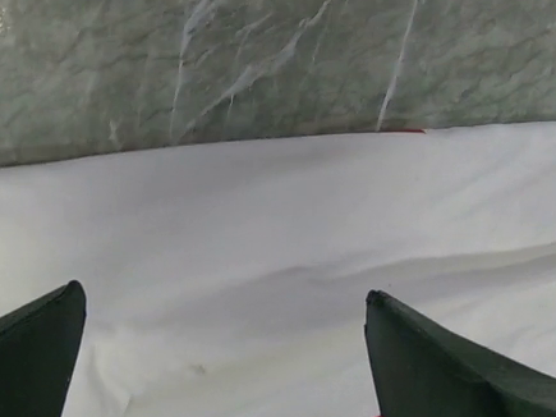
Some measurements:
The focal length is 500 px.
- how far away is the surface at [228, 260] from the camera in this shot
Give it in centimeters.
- 25.4 cm
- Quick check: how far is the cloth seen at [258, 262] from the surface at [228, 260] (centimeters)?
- 1.7 cm
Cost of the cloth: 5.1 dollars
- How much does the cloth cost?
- The cloth costs 5.1 dollars.
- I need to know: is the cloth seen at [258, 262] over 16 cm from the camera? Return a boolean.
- true
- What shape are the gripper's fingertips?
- Tapered, with blunt tips
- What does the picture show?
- A white cloth lies against a grey-green marbled surface, with two dark gripper fingers at the lower corners.
